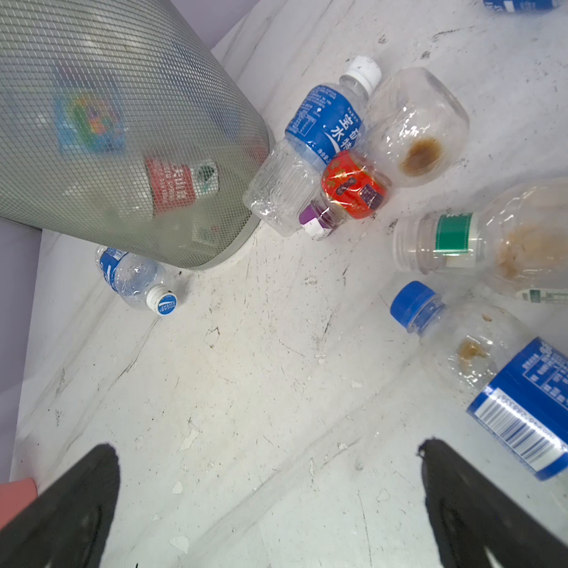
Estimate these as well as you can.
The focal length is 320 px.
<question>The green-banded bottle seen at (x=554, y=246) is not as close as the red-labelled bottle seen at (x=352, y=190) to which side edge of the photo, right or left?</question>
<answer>left</answer>
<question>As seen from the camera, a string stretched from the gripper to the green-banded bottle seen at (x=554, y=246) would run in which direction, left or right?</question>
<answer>right</answer>
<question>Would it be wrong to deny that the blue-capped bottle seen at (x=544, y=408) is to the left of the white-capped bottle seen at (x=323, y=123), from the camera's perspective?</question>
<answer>no</answer>
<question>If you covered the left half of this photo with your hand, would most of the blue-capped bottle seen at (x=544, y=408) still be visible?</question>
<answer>yes</answer>
